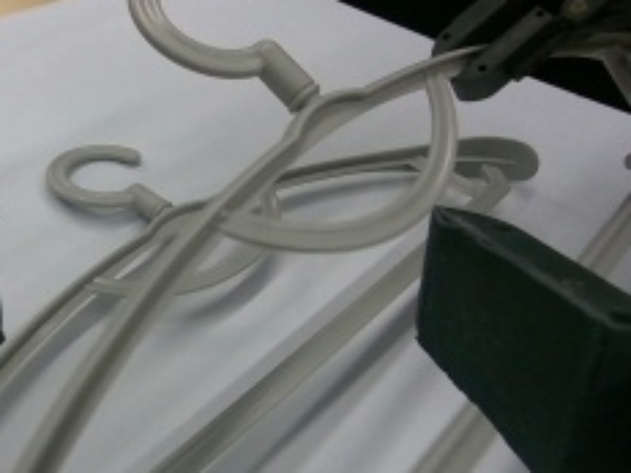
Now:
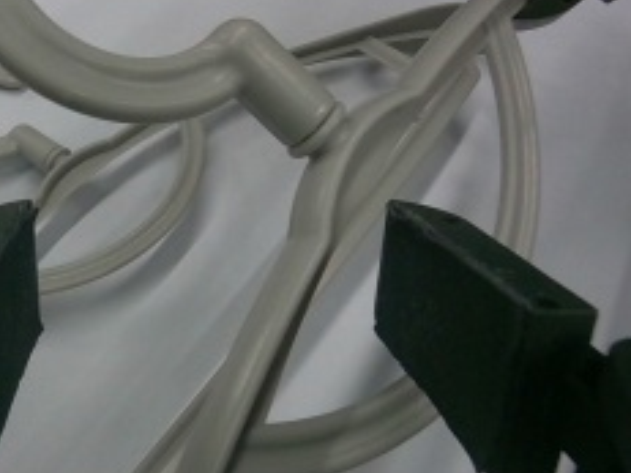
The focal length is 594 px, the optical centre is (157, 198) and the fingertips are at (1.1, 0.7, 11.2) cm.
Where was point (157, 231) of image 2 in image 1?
[237, 266]
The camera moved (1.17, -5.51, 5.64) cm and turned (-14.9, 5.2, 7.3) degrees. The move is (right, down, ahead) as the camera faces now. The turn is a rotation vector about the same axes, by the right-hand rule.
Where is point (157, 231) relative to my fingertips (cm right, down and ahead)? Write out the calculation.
Same point in image 1: (237, 266)
Lens distortion: small
Corrected for the turn = (237, 266) rotated by (14.9, -5.2, -7.3) degrees = (181, 104)
Parallax in y = 104 − 231 = -127 px
Pixels from centre = 104 − 198 = -94 px
Depth = (focal length × move down − pixels from centre × move ahead) / parallax = (594 × (-5.51) − (-94) × 5.64) / (-127) = (-3272.94 − (-530.16)) / (-127) = -2742.78 / (-127) = 21.6 cm
Right of the camera = (x − centre x) × depth / focal length = (157 − 157) × 21.6 / 594 = 0.0 cm
Down from the camera = (y − centre y) × depth / focal length = (231 − 198) × 21.6 / 594 = 1.2 cm
From the fingertips = (right, down, depth) − fingertips = (0.0, 1.2, 21.6) − (1.1, 0.7, 11.2) = (-1.1, 0.5, 10.4) cm
Between the fingers? no
